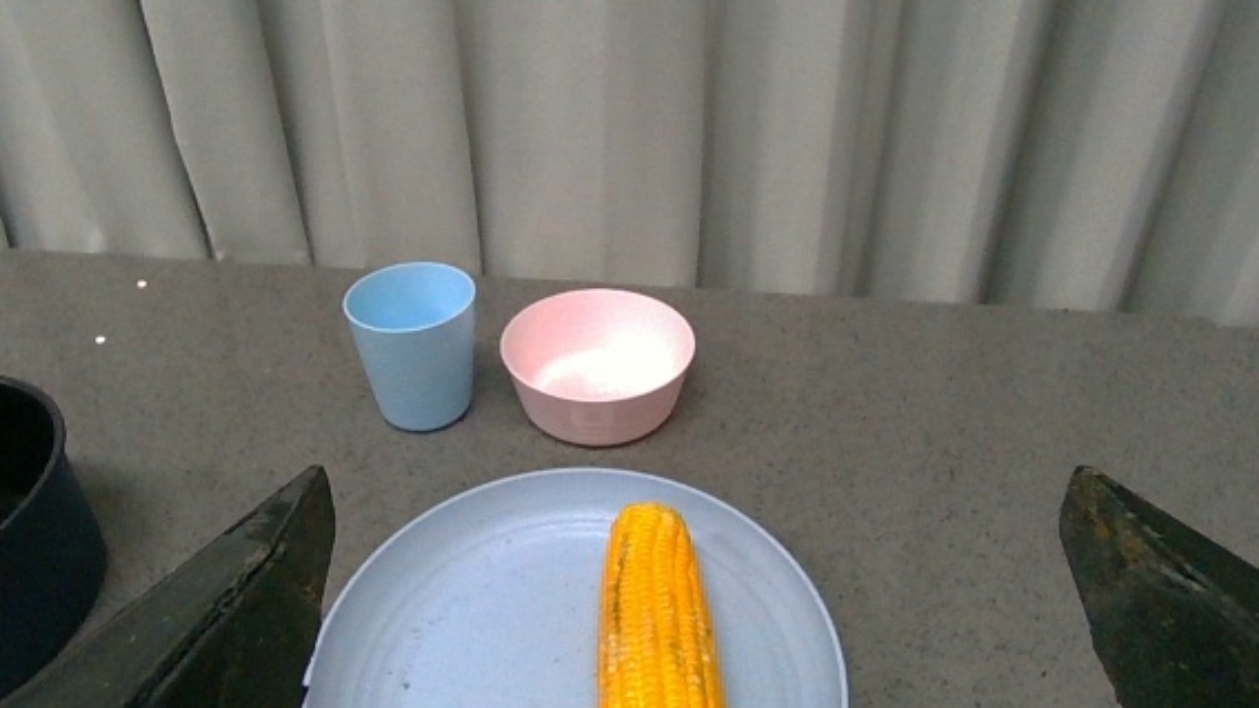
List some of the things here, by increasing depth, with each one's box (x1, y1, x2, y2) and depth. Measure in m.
1. blue cup: [342, 262, 475, 431]; 0.564 m
2. pink bowl: [500, 289, 695, 446]; 0.598 m

